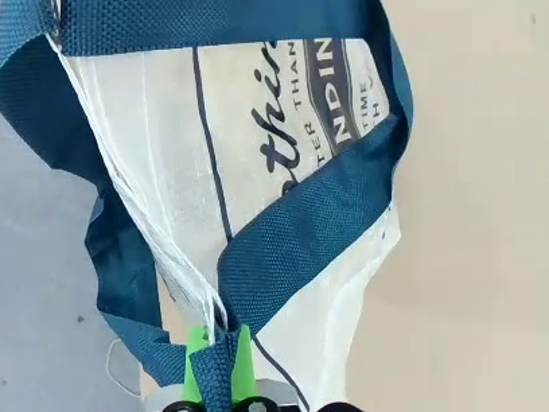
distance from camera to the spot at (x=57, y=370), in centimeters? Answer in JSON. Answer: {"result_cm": 157.8}
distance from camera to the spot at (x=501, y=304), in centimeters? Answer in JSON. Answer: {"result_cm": 42.9}
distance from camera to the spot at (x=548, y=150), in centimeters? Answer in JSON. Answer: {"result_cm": 38.3}
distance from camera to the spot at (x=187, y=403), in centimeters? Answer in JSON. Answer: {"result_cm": 10.7}
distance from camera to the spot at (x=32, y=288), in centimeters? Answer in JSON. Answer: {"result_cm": 147.2}
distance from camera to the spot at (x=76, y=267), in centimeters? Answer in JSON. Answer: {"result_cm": 143.7}
